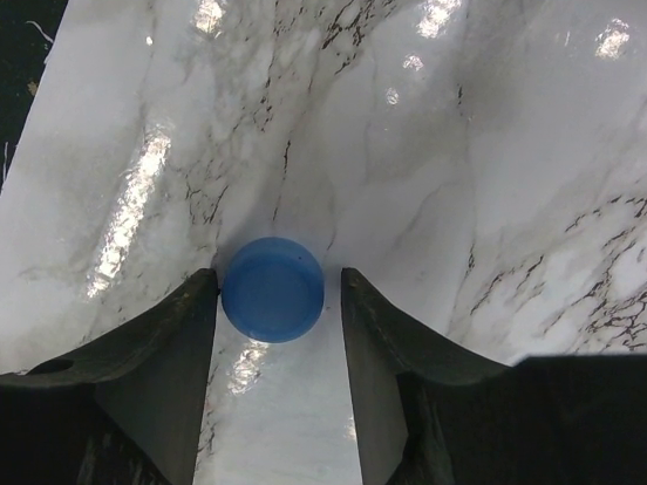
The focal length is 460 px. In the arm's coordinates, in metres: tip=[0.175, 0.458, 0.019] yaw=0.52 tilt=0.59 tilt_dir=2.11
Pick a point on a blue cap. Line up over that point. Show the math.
Blue cap: at (273, 286)
Where the gripper would land: (277, 279)
Gap right in the image ≈ -0.001 m
Gap up in the image ≈ 0.002 m
Image right, in the arm's axes = (cos(yaw), sin(yaw)) = (cos(0.52), sin(0.52)) = (0.868, 0.497)
Image up, in the arm's axes = (-sin(yaw), cos(yaw)) = (-0.497, 0.868)
Move = gap right * image right + gap up * image up = -0.001 * (0.868, 0.497) + 0.002 * (-0.497, 0.868) = (-0.002, 0.001) m
Goal = tip + move = (0.175, 0.458) + (-0.002, 0.001) = (0.173, 0.459) m
Distance to move = sqrt((-0.002)^2 + 0.001^2) = 0.002 m
Lined up before moving (within 0.02 m)? 0.002 < 0.02, so yes
